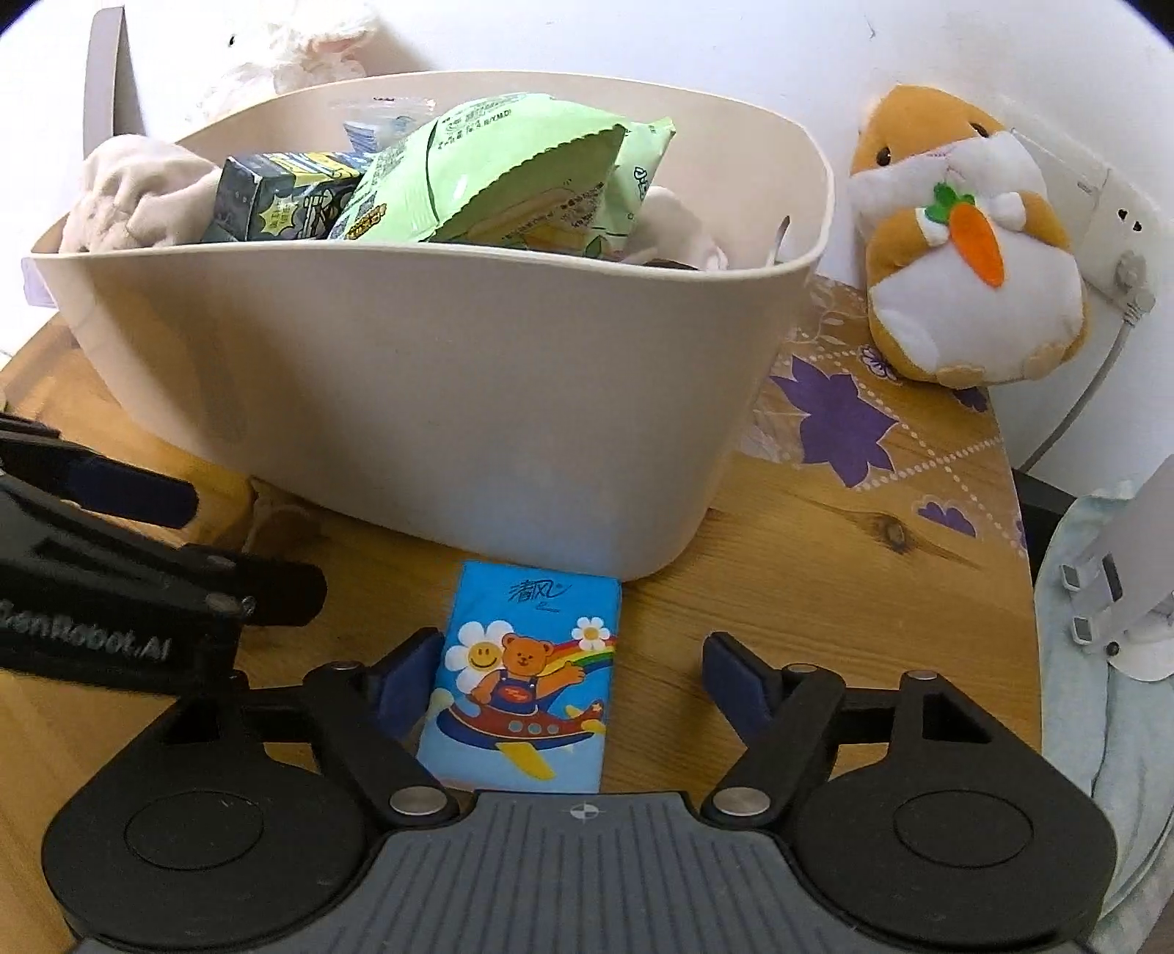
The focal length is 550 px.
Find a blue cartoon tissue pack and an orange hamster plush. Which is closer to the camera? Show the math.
Blue cartoon tissue pack: pixel (523, 677), depth ≈ 12.5 cm
Orange hamster plush: pixel (976, 293), depth ≈ 19.6 cm
Depths: 12.5 < 19.6
Answer: blue cartoon tissue pack
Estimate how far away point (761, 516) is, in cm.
20.1
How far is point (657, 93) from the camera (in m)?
0.195
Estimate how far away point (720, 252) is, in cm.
22.4
